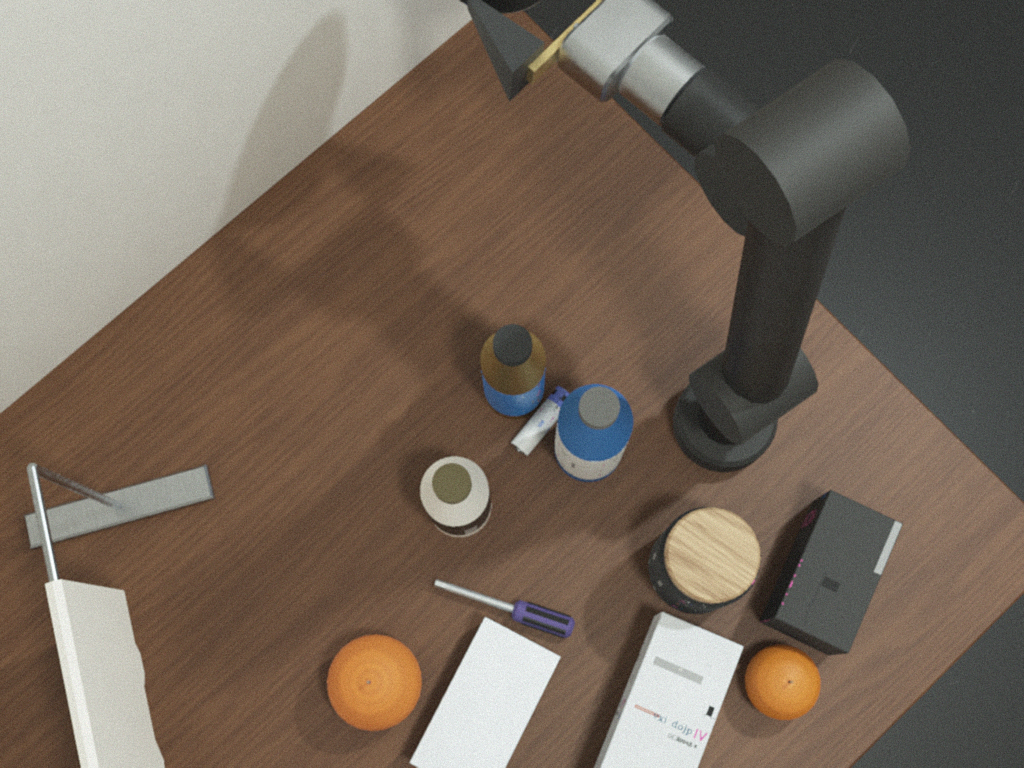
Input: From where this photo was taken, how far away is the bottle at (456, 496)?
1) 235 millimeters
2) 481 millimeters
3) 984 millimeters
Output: 3) 984 millimeters
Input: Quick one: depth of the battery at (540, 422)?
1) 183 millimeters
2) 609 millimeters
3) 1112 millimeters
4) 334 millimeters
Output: 3) 1112 millimeters
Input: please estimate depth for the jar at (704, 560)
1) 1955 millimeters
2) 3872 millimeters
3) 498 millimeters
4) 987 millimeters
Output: 4) 987 millimeters
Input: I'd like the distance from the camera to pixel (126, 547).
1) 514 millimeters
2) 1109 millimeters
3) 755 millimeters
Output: 2) 1109 millimeters
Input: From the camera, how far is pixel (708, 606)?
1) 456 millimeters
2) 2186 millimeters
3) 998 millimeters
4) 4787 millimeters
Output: 3) 998 millimeters
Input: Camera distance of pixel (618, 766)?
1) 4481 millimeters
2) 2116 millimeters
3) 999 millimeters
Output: 3) 999 millimeters
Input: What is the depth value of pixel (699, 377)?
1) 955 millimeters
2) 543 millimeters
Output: 1) 955 millimeters
